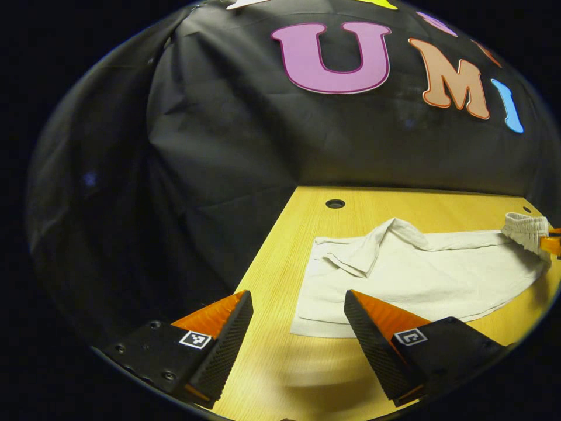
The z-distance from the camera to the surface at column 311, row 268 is 27 cm.
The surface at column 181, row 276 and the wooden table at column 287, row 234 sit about 47 cm from each other.
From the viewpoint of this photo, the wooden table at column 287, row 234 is 38 cm away.
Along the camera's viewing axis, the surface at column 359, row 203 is 47 cm out.
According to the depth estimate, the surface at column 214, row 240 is 66 cm from the camera.
